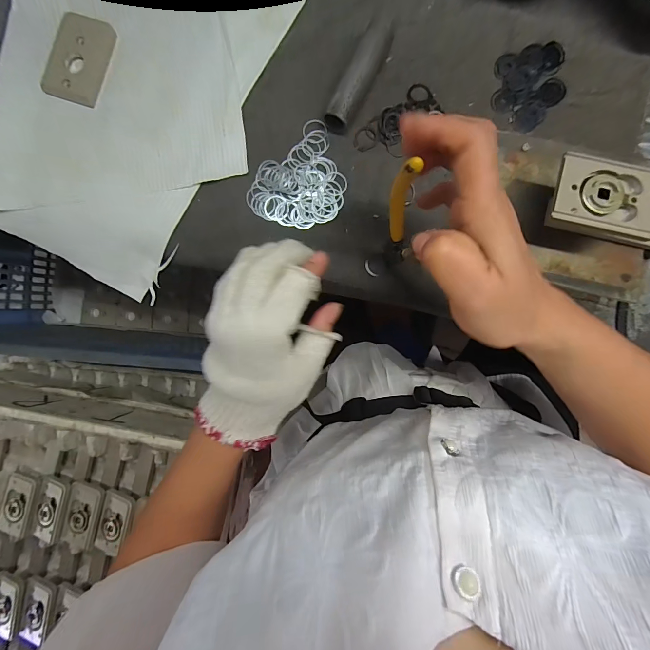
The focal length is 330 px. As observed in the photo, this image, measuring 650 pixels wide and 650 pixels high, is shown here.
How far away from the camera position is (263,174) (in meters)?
0.30

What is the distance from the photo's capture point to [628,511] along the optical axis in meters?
0.17

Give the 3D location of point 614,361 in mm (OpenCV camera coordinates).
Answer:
(168, 21, 196)

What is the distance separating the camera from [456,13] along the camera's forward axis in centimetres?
29.8

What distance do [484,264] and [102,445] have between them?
0.55 m

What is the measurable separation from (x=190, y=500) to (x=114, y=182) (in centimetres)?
28.9

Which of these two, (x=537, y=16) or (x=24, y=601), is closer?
(x=537, y=16)

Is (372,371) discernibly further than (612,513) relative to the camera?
Yes

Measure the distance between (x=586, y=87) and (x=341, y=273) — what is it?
0.28m

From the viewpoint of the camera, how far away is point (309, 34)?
0.972 ft

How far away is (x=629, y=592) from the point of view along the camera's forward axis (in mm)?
149

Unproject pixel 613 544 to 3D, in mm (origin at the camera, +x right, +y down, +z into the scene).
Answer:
(134, 102, 162)

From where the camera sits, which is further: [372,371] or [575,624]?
[372,371]

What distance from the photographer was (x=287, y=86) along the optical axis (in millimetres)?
298

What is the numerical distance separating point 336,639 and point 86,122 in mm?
424

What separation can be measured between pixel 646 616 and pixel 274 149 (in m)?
0.37

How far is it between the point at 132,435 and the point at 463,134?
504mm

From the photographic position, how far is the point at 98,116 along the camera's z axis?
0.30m

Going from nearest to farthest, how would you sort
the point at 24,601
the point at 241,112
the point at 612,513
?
1. the point at 612,513
2. the point at 241,112
3. the point at 24,601

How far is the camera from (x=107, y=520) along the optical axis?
1.465 feet

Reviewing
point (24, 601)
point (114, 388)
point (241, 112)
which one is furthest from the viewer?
point (114, 388)

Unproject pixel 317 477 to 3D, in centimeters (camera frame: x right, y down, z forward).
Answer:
(-0.5, 9.5, 21.0)

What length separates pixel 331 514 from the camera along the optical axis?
187 millimetres
